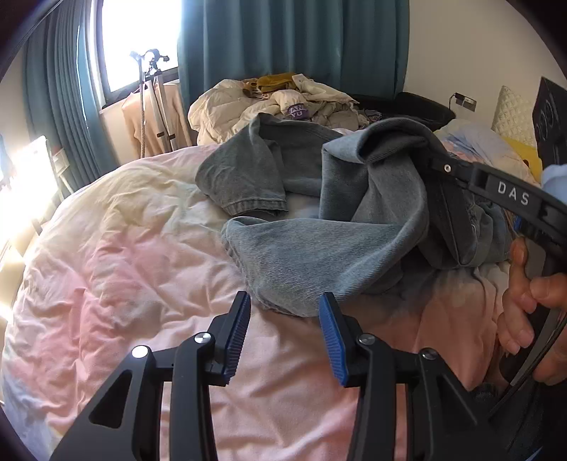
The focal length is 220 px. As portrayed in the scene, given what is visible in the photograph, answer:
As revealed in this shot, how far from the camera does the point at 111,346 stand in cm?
16.7

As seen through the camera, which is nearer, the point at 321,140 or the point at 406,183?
the point at 406,183

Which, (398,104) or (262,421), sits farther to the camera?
(398,104)

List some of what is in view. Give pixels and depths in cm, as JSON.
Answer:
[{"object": "pink-and-cream duvet", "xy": [124, 266], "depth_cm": 24.8}, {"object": "stitched hem", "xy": [255, 204], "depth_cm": 31.6}]

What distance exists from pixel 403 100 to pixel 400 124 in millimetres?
1833

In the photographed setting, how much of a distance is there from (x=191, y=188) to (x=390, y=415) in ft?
1.369

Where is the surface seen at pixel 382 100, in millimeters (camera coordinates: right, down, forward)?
(806, -1153, 1348)

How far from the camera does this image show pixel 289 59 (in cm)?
104.1

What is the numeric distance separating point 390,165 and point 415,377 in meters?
0.138

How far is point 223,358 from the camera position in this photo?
0.074 m

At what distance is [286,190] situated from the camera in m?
0.370

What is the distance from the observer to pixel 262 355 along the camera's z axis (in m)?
0.182

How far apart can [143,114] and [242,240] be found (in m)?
1.186

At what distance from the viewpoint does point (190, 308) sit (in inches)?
8.97

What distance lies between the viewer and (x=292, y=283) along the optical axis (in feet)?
0.567

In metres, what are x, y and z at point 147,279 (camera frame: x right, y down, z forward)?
(-0.178, 0.048, 0.246)

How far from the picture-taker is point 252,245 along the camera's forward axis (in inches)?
8.01

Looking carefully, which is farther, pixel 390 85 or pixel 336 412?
pixel 390 85
